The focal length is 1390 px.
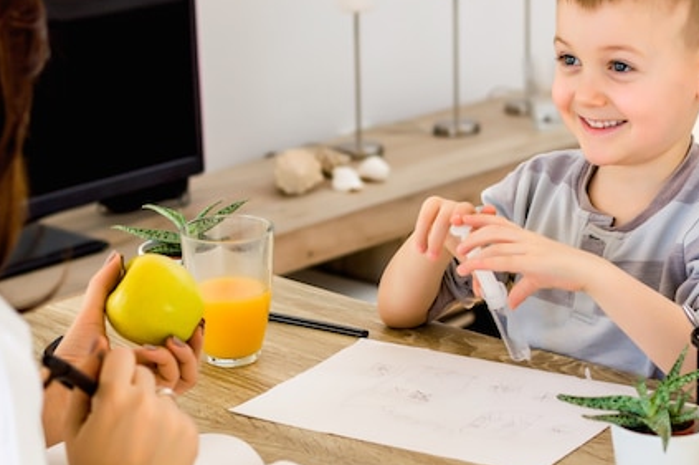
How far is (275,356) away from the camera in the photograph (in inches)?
55.9

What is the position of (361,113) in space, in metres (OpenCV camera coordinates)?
(0.03, -0.28, 3.25)

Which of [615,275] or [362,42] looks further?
[362,42]

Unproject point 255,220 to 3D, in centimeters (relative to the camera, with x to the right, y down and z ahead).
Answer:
(-10, -1, 143)

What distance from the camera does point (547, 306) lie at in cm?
150

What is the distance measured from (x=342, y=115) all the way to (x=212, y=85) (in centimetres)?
41

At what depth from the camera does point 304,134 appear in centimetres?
320

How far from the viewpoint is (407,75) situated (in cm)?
340

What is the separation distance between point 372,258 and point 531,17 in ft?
3.42

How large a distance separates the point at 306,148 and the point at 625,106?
1.71 m

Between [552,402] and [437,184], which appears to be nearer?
[552,402]

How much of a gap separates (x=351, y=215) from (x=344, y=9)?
53cm

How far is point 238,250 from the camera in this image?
1.40 meters

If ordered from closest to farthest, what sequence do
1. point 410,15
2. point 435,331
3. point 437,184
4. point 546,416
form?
point 546,416
point 435,331
point 437,184
point 410,15

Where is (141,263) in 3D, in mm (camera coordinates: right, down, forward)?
(-183, 28, 1232)

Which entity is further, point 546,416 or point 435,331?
point 435,331

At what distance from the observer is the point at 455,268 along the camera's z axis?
1548mm

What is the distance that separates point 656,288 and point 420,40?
202 cm

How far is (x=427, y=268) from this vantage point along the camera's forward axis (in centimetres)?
150

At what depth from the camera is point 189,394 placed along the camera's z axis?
1.33 metres

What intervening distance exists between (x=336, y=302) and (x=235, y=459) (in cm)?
44

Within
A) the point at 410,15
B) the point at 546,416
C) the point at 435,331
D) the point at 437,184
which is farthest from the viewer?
the point at 410,15

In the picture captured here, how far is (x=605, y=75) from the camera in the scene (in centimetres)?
147
